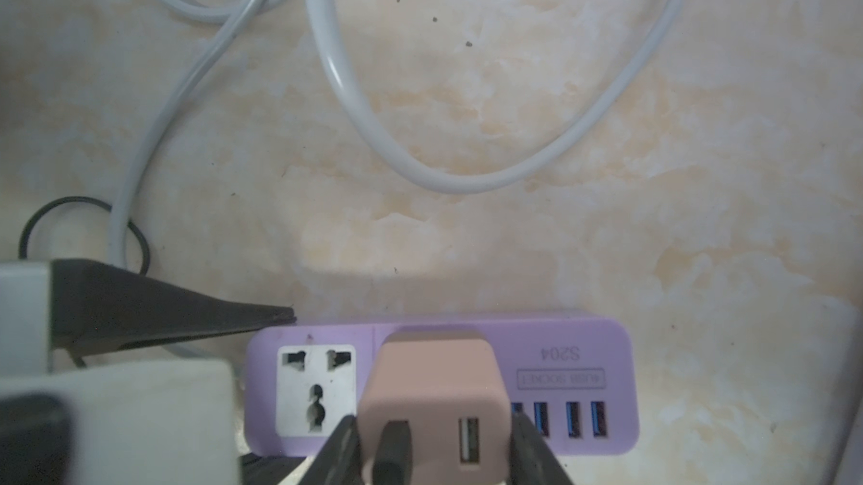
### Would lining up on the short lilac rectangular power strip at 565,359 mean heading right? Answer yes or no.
yes

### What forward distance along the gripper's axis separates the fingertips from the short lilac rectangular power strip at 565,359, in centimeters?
2.6

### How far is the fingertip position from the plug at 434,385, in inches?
0.7

